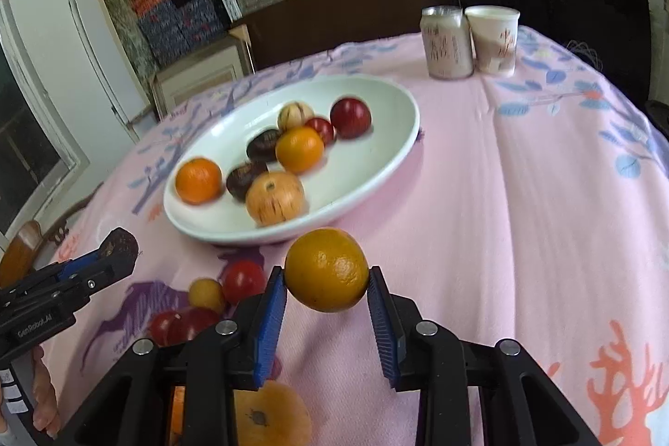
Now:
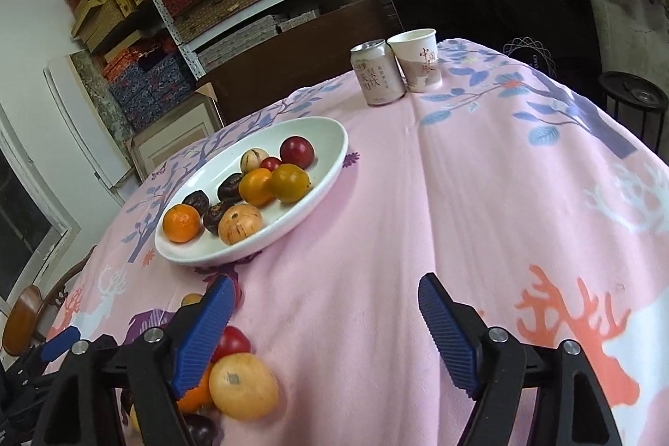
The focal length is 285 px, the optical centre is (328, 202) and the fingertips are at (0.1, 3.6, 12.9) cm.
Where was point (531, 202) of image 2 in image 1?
[617, 243]
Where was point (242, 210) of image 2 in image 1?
[280, 180]
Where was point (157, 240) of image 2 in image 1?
[166, 196]
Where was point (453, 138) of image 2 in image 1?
[535, 139]
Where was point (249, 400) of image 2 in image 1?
[274, 442]
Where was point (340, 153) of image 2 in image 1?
[412, 128]
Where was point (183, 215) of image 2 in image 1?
[201, 171]
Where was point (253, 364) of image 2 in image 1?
[285, 400]
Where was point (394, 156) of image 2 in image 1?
[467, 144]
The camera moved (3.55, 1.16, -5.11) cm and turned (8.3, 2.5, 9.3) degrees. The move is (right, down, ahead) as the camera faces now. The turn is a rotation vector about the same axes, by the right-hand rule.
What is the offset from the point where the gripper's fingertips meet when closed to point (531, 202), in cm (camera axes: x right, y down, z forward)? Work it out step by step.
In image 1: (617, 243)
Lens distortion: too large to triangulate
Depth ≈ 16.2 cm
Right of the camera ≈ 14.2 cm
Down from the camera ≈ 0.0 cm
From the fingertips = (right, down, depth) - fingertips = (14.2, 0.0, 16.2) - (0.1, 3.6, 12.9) = (14.1, -3.6, 3.3) cm
Is that point where the fingertips would close? no
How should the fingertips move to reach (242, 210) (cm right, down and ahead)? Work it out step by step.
In image 1: (280, 180)
Lens distortion: too large to triangulate
Depth ≈ 24.8 cm
Right of the camera ≈ -7.7 cm
Down from the camera ≈ 0.7 cm
From the fingertips = (right, down, depth) - fingertips = (-7.7, 0.7, 24.8) - (0.1, 3.6, 12.9) = (-7.8, -2.9, 11.9) cm
Is that point where the fingertips would close? no
